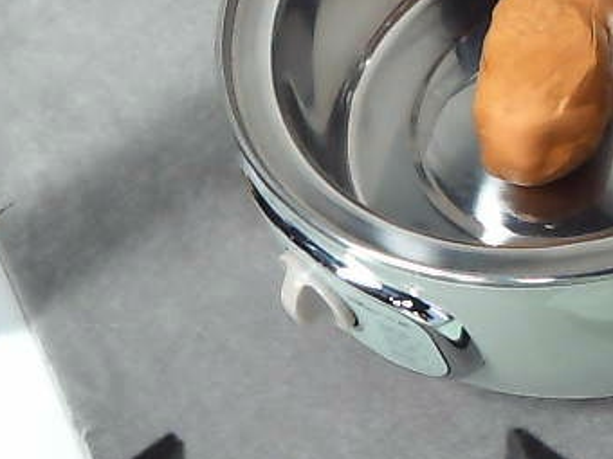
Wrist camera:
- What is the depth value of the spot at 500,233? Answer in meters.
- Approximately 0.353 meters.
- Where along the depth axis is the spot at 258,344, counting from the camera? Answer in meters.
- Close to 0.407 meters.
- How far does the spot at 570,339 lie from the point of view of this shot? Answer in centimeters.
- The camera is 25.8 centimeters from the spot at 570,339.
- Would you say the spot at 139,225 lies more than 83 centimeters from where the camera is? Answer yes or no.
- no
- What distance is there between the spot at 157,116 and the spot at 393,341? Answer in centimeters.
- Just about 26.4 centimeters.
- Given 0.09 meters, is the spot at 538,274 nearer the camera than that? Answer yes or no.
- no
